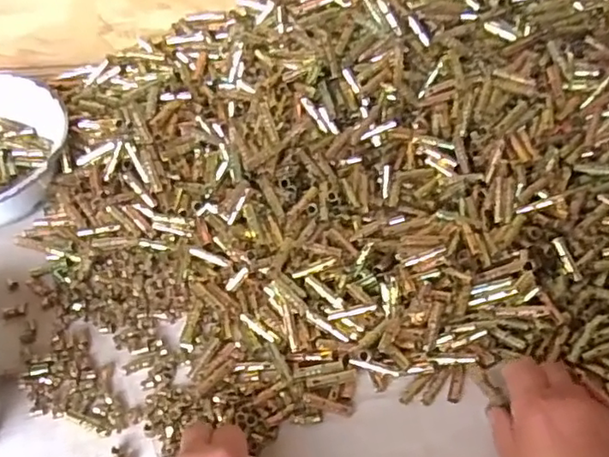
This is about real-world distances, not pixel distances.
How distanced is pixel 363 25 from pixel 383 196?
166 millimetres

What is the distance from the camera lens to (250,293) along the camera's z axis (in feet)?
1.724

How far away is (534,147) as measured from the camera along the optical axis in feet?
1.801

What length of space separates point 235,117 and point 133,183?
0.381ft

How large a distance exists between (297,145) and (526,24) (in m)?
0.238

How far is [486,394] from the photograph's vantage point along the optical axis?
1.490 ft

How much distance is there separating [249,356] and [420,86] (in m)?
0.322

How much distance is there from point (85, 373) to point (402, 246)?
0.924 feet

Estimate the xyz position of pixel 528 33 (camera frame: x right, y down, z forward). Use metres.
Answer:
(0.206, -0.176, 0.589)

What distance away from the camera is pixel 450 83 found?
0.600m

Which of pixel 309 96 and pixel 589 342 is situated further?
pixel 309 96

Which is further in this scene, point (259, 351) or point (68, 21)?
point (68, 21)

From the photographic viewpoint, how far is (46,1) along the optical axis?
0.644 m

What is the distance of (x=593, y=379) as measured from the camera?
46.0 cm

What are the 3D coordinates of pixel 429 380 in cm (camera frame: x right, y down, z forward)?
(9.8, 12.0, 46.7)

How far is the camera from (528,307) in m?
0.465

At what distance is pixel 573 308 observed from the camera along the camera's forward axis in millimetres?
478

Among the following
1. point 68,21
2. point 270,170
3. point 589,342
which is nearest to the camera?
point 589,342

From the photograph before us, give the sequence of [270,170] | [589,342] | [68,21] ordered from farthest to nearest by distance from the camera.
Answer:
[68,21] > [270,170] > [589,342]

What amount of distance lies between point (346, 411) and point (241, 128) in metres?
0.285

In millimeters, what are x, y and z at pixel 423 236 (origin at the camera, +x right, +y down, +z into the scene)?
(100, 9, 517)

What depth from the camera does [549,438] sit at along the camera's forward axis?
0.361 meters
